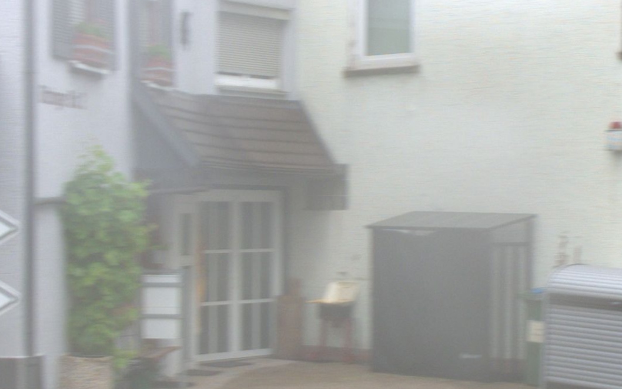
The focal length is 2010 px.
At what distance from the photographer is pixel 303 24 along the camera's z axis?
25502mm

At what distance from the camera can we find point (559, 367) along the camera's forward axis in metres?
21.7

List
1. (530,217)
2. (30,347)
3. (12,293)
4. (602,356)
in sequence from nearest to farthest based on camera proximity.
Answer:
(12,293) < (30,347) < (602,356) < (530,217)

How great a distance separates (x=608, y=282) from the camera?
68.5 ft

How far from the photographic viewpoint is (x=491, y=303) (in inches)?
878

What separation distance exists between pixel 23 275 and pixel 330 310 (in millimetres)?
8064

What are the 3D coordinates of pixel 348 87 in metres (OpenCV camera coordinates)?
(0.46, -1.32, 25.16)

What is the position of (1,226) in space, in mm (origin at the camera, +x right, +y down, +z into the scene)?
(-2452, 251, 15893)

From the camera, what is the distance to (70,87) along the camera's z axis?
18330 mm

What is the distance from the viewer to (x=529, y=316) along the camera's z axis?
23.0m

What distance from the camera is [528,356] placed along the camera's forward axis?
23.0 meters

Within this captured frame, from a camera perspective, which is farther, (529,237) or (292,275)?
(292,275)

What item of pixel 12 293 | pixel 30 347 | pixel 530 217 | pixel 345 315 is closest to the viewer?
pixel 12 293

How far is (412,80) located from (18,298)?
9.44 metres

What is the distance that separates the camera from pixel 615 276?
21.0 meters

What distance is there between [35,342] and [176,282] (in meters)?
3.74

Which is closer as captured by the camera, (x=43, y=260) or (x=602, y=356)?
(x=43, y=260)

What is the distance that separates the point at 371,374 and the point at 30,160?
650 centimetres

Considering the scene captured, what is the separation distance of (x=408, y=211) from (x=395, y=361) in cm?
198

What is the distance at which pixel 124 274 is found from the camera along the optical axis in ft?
61.3

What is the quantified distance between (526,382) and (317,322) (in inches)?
150

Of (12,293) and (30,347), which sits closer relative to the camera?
(12,293)

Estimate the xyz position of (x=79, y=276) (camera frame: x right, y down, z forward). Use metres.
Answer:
(-2.15, 0.76, 18.66)
